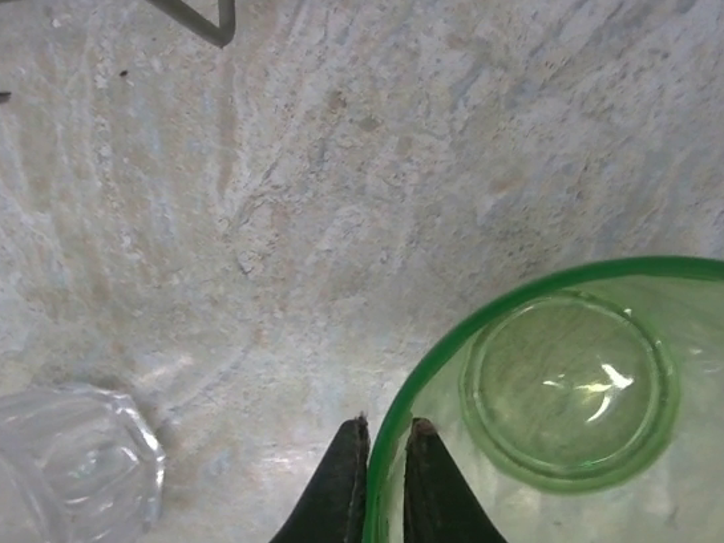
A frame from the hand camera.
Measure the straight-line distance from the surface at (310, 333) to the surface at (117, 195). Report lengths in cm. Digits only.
8.8

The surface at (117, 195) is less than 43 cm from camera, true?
yes

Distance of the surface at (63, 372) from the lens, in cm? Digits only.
20.1

